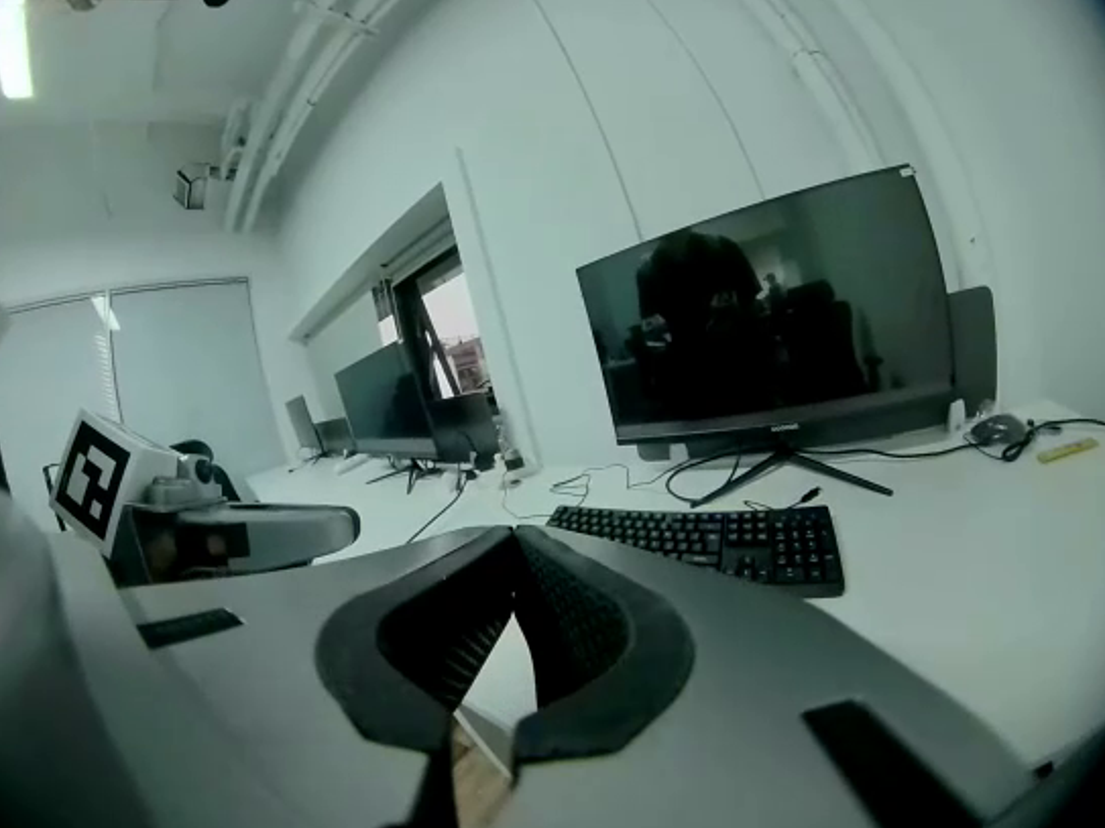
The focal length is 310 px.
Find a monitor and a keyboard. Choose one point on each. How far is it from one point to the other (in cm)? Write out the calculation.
Monitor: pixel (385, 414), depth ≈ 102.6 cm
Keyboard: pixel (747, 536), depth ≈ 31.6 cm
Difference in the image plane ≈ 74.6 cm
Depth difference = 102.6 − 31.6 = 71.0 cm
Straight-line distance = √(difference in the image plane² + depth difference²) = √(74.6² + 71.0²) = 103.0 cm
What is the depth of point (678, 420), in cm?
52.0
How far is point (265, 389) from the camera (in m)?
2.195
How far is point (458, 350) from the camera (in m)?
1.603
